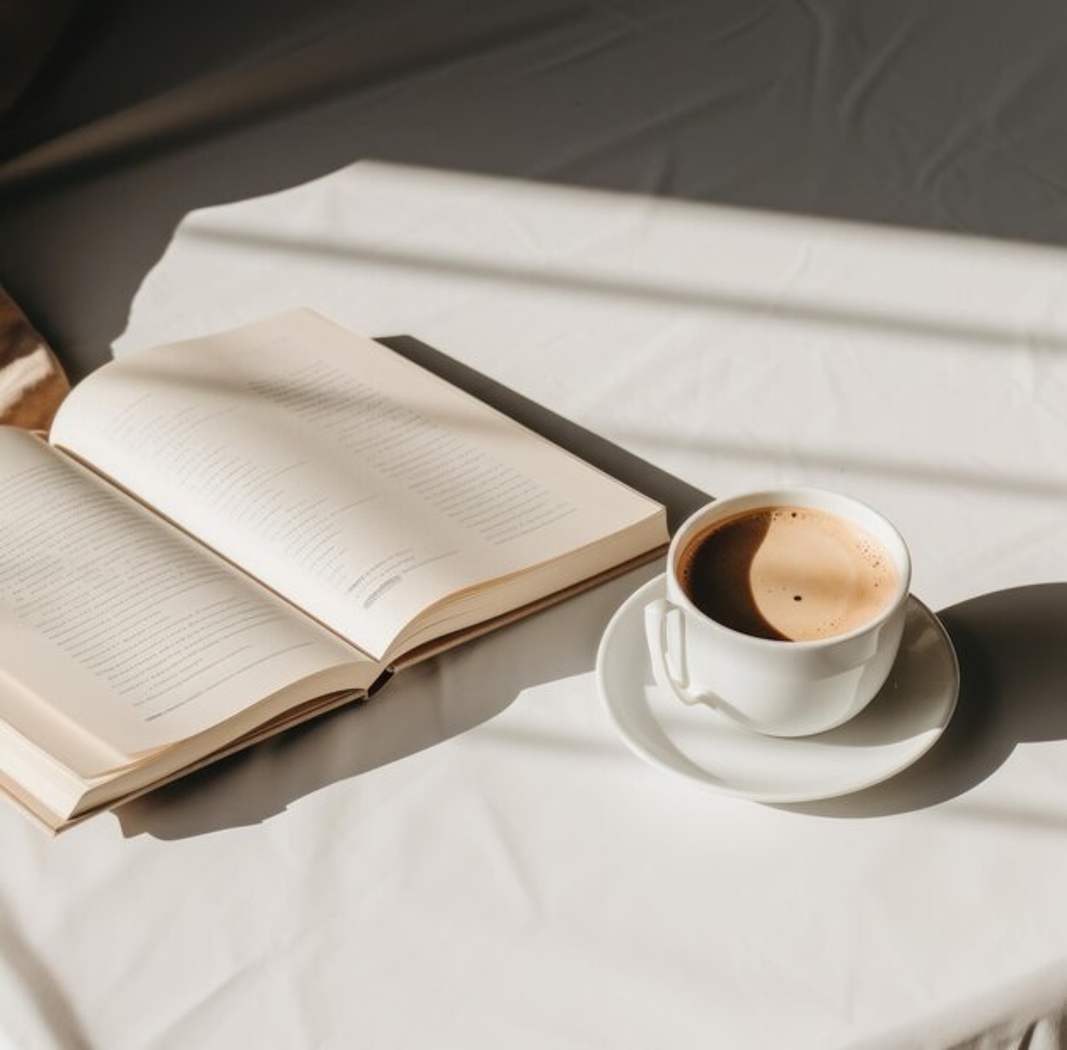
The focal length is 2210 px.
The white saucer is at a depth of 884mm.
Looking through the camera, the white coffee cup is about 848mm away.
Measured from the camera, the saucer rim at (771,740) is 892mm away.
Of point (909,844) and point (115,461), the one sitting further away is point (115,461).
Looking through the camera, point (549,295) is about 1203mm away.
